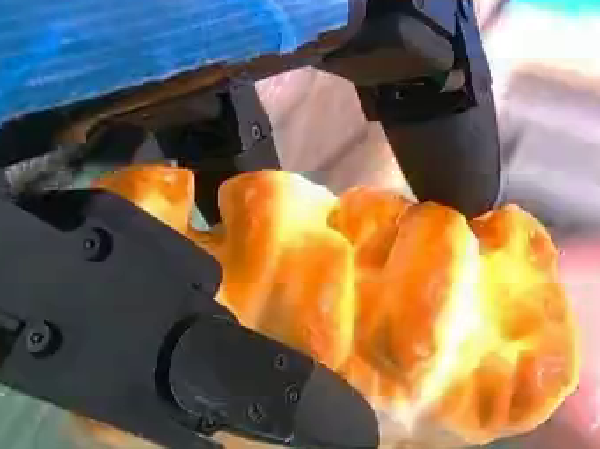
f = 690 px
Prompt: The spot at pixel [97, 316]: more than 6cm from the lens or not?
Response: Yep

Prompt: If I drew a straight line from the spot at pixel [18, 264] to the spot at pixel [259, 360], how long would it be (cm)?
Response: 3.8cm

Prompt: What depth would a depth sensor at the camera report for the spot at pixel [238, 363] (cm)?
Response: 10.0cm

Prompt: Check which of the spot at pixel [264, 349] and the spot at pixel [18, 264] is farther from the camera.
Response: The spot at pixel [264, 349]

Prompt: Give the depth of the spot at pixel [259, 360] relative to the camera. Give it in cm.
Response: 10.3cm

